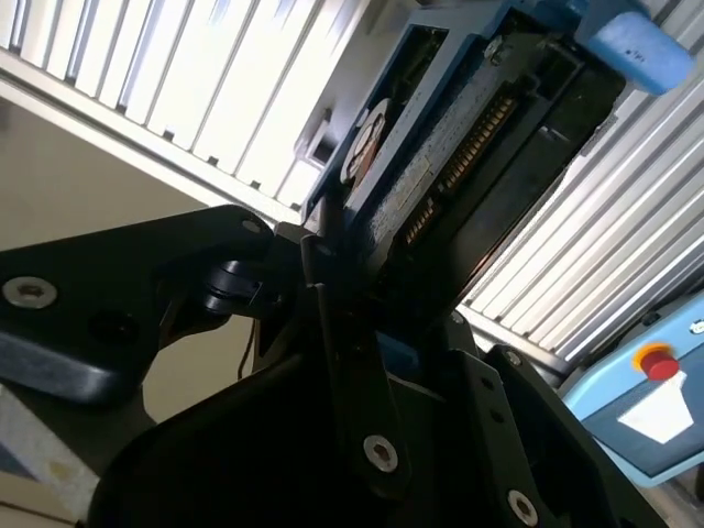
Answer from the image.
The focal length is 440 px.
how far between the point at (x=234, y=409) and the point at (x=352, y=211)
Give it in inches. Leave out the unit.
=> 3.6
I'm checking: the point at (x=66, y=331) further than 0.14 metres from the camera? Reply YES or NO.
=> NO
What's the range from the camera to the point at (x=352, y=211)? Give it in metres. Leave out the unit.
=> 0.149
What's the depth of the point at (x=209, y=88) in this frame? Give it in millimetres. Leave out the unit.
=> 341
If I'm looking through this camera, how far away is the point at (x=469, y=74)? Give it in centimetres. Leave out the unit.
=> 11.6
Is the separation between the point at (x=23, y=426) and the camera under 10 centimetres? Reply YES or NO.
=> YES
